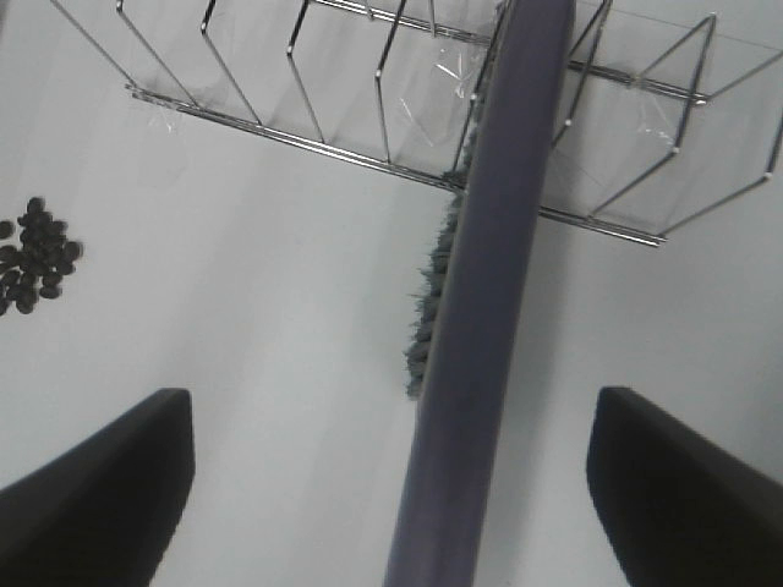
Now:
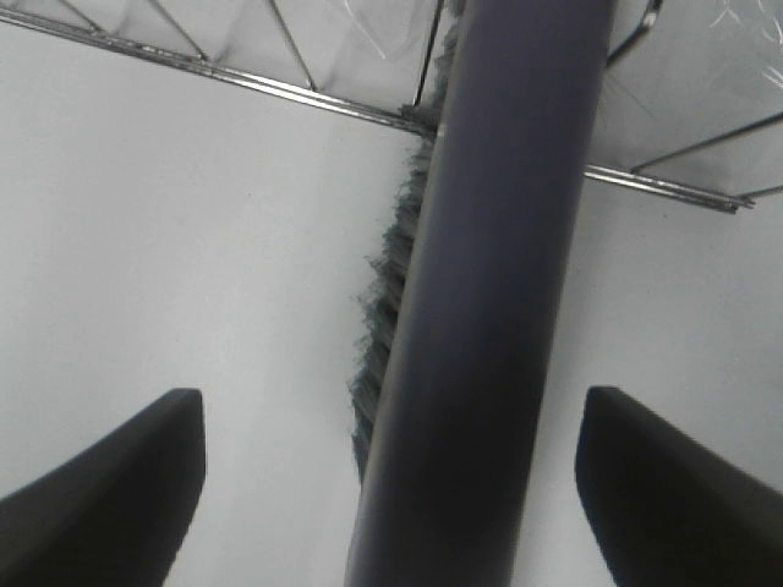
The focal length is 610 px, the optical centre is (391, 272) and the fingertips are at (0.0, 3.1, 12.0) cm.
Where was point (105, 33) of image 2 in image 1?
[263, 126]
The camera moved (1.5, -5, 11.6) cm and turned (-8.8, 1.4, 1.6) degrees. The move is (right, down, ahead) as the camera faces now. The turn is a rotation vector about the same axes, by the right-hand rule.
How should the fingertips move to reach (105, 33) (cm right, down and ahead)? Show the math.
Match in image 1: (263, 126)
Lens distortion: small
With the camera's turn undone = (263, 126) rotated by (8.8, -1.4, -1.6) degrees = (235, 25)
Parallax in x = 235 - 105 = 130 px
Pixels from centre = 235 - 391 = -156 px
Depth = (focal length * move right - pixels from centre * move ahead) / parallax = (610 * 1.5 - (-156) * 11.6) / 130 = (915 - (-1809.6)) / 130 = 2724.6 / 130 = 21.0 cm
Right of the camera = (x - centre x) * depth / focal length = (105 - 391) * 21.0 / 610 = -9.8 cm
Down from the camera = (y - centre y) * depth / focal length = (33 - 272) * 21.0 / 610 = -8.2 cm
Offset = (right, down, depth) - fingertips = (-9.8, -8.2, 21.0) - (0.0, 3.1, 12.0) = (-9.8, -11.3, 9.0) cm
Between the fingers? no
